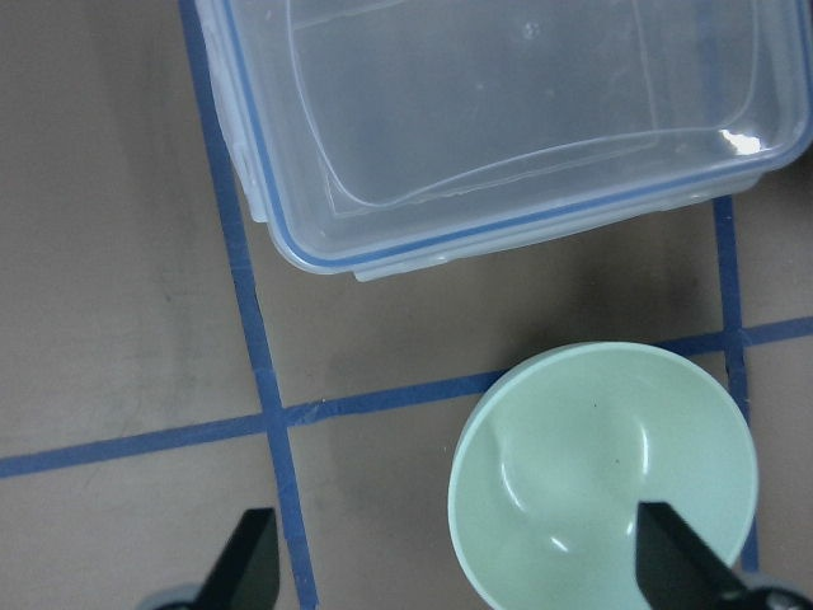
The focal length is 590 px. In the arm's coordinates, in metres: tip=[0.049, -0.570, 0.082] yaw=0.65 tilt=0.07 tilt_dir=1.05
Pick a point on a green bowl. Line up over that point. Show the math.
Green bowl: at (593, 428)
Going straight down, the gripper lands at: (424, 425)
Gap right in the picture ≈ 0.072 m
Gap up in the picture ≈ -0.003 m
Picture right, in the arm's axes = (cos(yaw), sin(yaw)) = (cos(0.65), sin(0.65)) = (0.796, 0.605)
Picture up, in the arm's axes = (-sin(yaw), cos(yaw)) = (-0.605, 0.796)
Move = gap right × picture right + gap up × picture up = 0.072 × (0.796, 0.605) + (-0.003) × (-0.605, 0.796) = (0.059, 0.041) m
Goal = tip + move = (0.049, -0.570) + (0.059, 0.041) = (0.108, -0.529) m
Length of the move = √(0.059² + 0.041²) = 0.072 m
Already lined up (within 0.02 m)? 0.072 ≥ 0.02, so no
